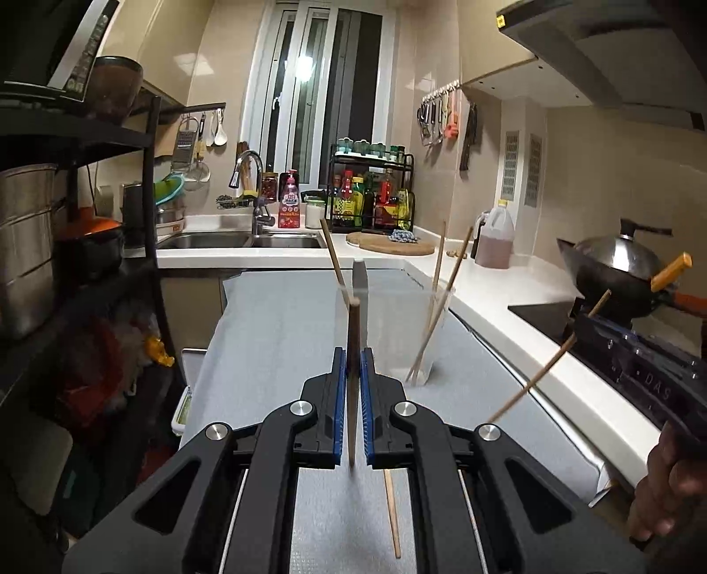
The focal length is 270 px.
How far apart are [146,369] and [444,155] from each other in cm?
138.4

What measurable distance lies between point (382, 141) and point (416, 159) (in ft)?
0.842

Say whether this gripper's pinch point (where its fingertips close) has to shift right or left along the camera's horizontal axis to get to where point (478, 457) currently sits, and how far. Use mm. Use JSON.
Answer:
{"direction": "right", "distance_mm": 34}

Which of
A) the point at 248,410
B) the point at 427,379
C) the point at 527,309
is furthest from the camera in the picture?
the point at 527,309

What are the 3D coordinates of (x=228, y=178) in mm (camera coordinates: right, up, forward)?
(-612, 531, 1147)

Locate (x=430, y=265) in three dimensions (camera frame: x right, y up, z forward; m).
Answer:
(0.240, 0.068, 0.831)

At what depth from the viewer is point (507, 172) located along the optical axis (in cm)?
89.7

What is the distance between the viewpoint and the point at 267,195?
1243 mm

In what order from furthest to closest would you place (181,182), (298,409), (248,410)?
(181,182) → (248,410) → (298,409)

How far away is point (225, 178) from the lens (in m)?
1.142

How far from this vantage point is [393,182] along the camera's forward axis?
1247 millimetres

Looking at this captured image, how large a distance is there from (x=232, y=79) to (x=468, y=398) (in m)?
1.564

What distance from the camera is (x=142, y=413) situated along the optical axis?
53.9 cm

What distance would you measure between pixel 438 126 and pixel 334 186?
55.6cm

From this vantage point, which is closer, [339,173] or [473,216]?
[473,216]

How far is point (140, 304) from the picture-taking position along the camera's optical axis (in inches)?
26.78

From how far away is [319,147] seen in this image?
129.0 centimetres

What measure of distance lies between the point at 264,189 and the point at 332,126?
1.644ft

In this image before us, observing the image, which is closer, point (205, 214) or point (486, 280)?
point (486, 280)

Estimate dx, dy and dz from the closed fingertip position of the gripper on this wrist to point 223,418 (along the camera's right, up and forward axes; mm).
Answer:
(-160, -126, 147)

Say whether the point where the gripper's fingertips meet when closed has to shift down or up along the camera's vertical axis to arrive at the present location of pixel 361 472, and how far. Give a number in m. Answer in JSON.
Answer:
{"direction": "down", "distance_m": 0.158}

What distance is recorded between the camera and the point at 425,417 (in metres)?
0.072

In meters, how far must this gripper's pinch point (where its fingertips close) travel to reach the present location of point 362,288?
0.160

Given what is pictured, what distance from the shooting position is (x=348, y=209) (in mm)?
1185

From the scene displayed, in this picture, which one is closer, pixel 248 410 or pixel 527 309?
pixel 248 410

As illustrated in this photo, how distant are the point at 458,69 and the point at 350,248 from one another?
880 mm

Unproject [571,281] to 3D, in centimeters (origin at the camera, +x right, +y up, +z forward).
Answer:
(78.2, 1.8, 74.4)
